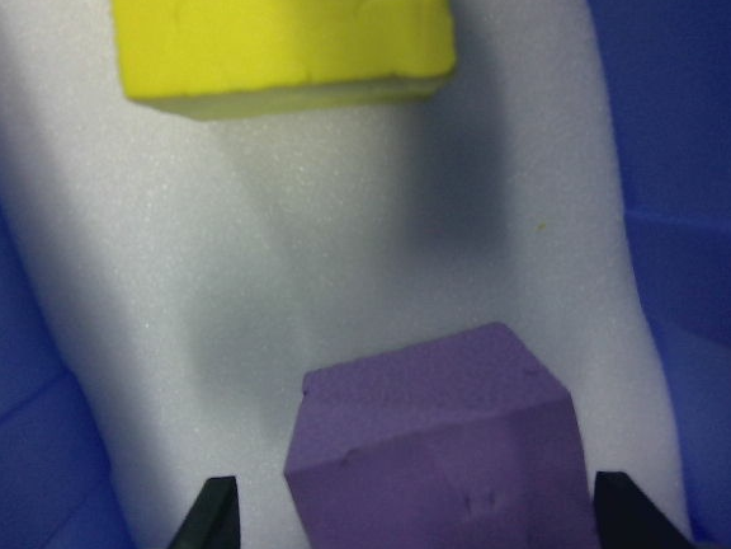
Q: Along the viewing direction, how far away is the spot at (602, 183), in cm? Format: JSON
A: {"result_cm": 16.5}
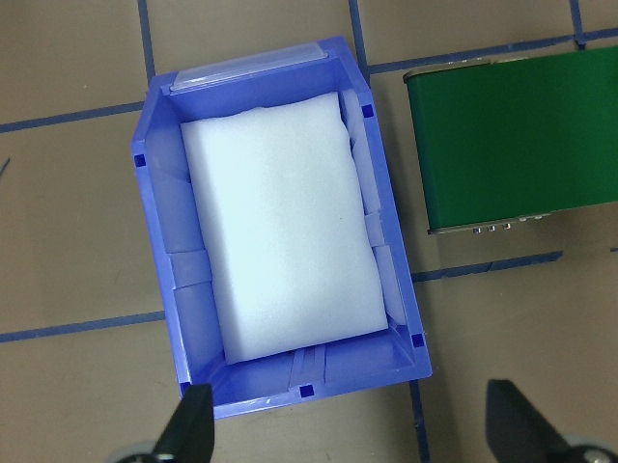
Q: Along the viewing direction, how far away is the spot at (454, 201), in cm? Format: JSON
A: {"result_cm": 42.5}
